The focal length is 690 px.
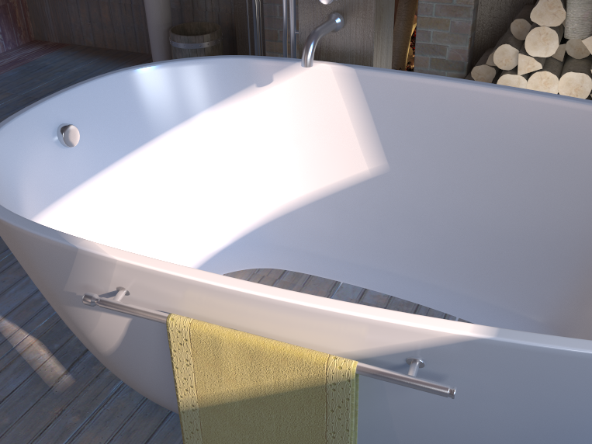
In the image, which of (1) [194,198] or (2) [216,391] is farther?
(1) [194,198]

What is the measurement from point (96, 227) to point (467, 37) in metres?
2.11

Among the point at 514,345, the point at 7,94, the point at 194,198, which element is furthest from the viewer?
the point at 7,94

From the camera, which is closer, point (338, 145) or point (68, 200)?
point (68, 200)

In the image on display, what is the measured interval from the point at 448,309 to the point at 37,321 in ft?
4.23

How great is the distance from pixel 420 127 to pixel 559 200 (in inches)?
17.9

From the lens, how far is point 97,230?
6.87 feet

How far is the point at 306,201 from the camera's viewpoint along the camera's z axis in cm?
235

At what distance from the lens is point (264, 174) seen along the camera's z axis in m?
2.37

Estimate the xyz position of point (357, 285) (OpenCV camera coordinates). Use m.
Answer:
(0.20, 0.21, 2.27)

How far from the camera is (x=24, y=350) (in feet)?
6.68

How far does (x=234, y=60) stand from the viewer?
2.27m

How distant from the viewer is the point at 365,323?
113 centimetres

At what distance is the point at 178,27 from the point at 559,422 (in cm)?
336

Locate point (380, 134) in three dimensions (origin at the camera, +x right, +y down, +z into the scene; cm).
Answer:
(27, -28, 218)

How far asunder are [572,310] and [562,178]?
0.38 m

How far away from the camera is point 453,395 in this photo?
1.11m

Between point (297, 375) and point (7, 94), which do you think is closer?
point (297, 375)

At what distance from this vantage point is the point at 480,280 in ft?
6.99

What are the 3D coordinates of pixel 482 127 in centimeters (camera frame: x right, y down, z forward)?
(54, -28, 202)

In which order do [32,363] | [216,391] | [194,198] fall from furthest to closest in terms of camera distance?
1. [194,198]
2. [32,363]
3. [216,391]

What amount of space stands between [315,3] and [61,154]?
925 millimetres

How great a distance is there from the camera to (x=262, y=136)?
7.65ft
